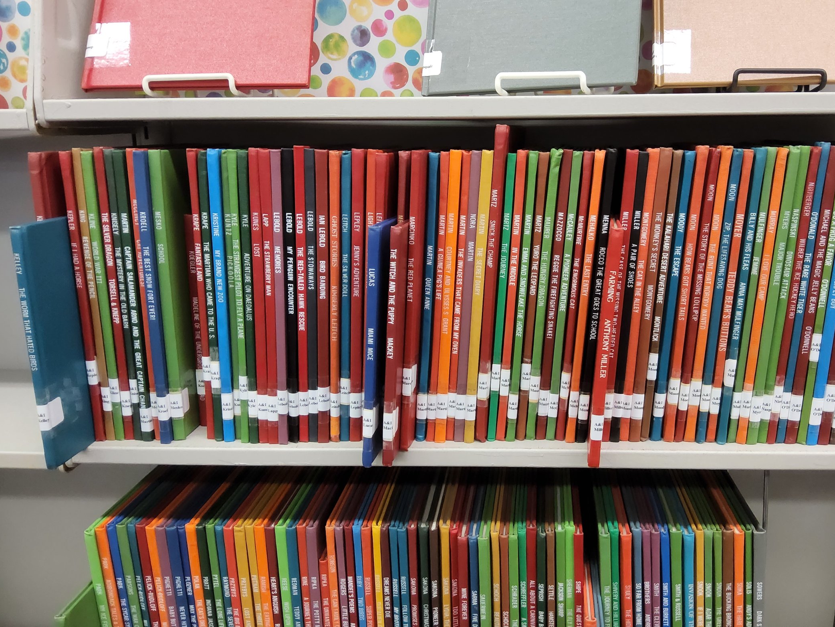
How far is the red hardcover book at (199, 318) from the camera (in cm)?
79.3
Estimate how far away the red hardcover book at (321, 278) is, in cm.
77.1
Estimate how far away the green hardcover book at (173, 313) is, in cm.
77.7
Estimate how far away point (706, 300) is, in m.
0.766
